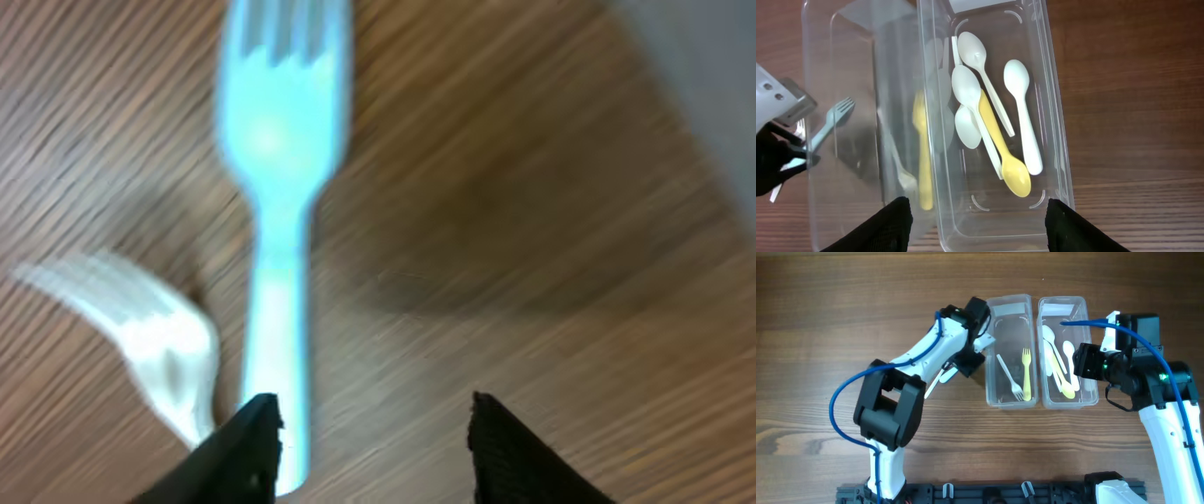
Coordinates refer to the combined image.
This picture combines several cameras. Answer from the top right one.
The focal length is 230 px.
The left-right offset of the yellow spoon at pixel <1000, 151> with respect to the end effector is 29 mm right.
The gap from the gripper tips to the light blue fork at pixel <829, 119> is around 364 mm.
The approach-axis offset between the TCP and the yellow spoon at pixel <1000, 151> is 190 mm.
